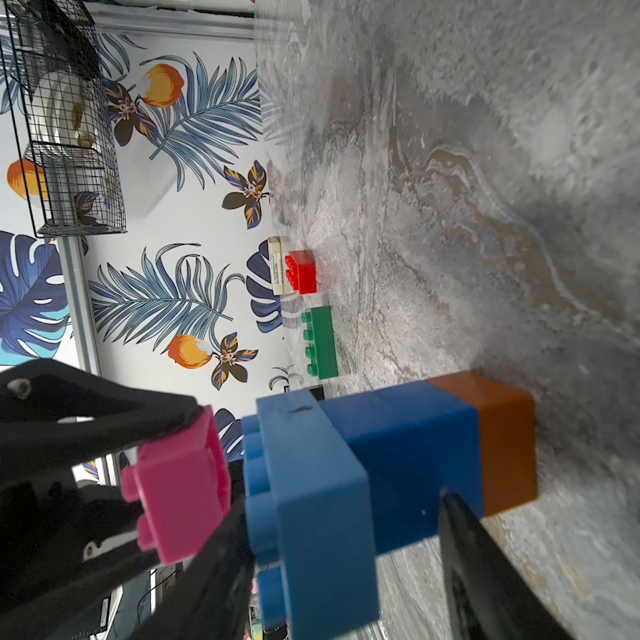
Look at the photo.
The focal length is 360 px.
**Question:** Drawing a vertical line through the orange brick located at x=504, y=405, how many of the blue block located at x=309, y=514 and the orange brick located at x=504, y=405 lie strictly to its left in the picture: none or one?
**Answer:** One.

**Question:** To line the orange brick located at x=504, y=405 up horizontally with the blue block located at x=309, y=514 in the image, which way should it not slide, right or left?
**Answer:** Right.

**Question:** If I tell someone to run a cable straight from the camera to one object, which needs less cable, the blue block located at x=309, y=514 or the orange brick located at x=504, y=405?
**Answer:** The blue block.

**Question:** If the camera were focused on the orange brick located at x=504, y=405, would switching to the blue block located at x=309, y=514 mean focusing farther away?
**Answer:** No.

